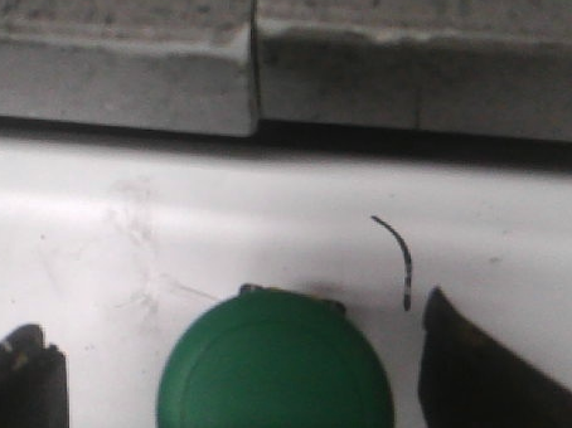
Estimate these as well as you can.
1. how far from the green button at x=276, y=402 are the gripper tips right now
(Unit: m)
0.017 m.
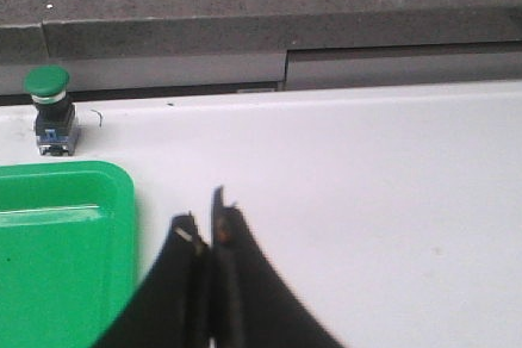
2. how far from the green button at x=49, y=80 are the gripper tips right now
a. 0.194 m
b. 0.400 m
b. 0.400 m
